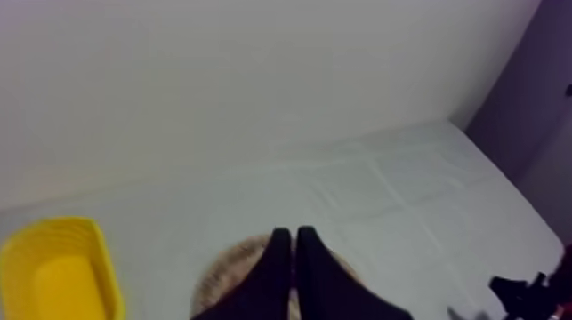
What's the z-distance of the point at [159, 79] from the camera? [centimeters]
57.0
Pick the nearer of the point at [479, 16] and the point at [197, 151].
point at [197, 151]
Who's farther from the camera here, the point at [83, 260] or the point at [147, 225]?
point at [147, 225]
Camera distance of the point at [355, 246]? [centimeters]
74.8
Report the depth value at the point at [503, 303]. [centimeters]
52.7
